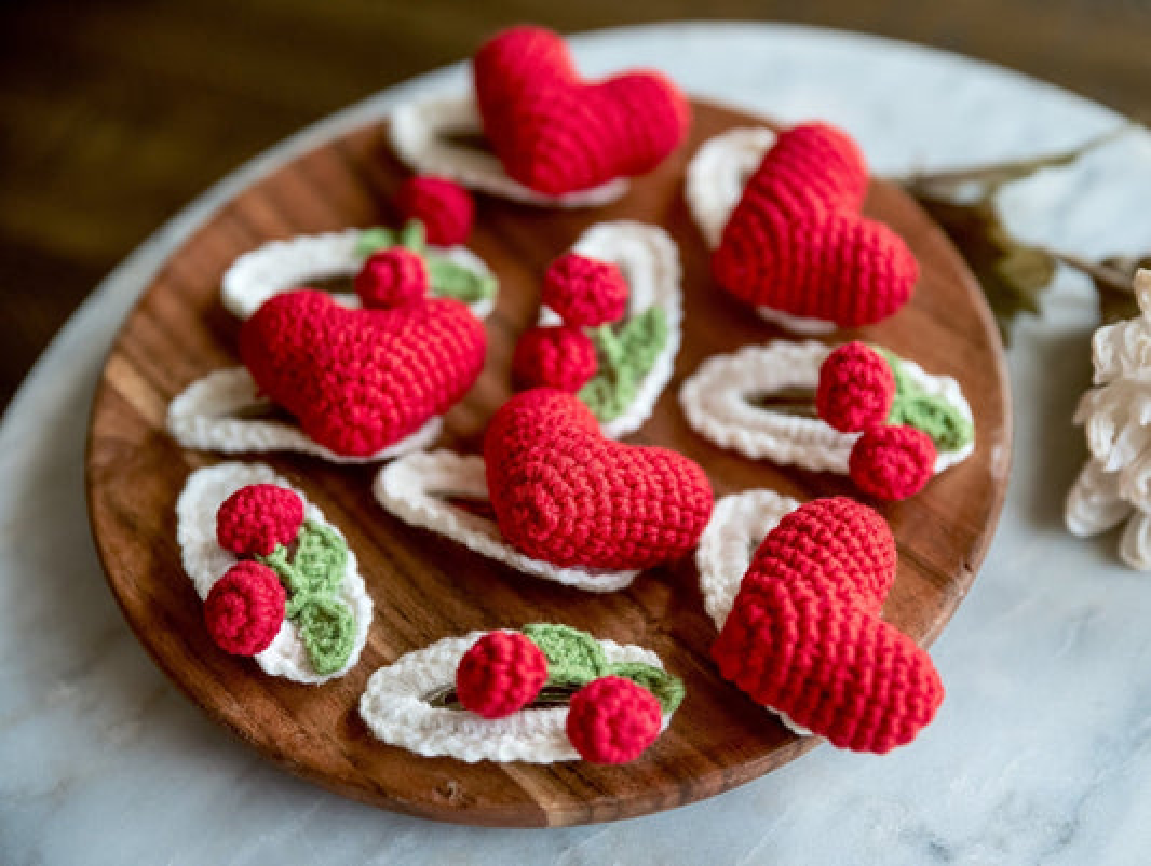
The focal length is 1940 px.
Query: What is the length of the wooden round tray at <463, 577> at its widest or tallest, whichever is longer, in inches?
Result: 7.8
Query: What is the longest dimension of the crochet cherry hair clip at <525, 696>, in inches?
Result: 2.6
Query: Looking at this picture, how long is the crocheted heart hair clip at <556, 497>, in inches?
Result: 2.8
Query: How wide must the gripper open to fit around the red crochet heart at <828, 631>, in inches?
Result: 1.9
